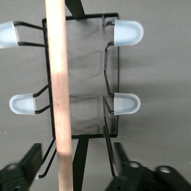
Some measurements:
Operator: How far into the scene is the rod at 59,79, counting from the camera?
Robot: 11.3 cm
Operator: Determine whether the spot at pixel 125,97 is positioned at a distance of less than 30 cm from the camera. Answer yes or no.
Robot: yes
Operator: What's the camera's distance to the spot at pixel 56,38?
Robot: 10.6 cm
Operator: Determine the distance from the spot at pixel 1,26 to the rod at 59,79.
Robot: 7.2 cm
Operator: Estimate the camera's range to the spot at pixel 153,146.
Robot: 32.3 cm
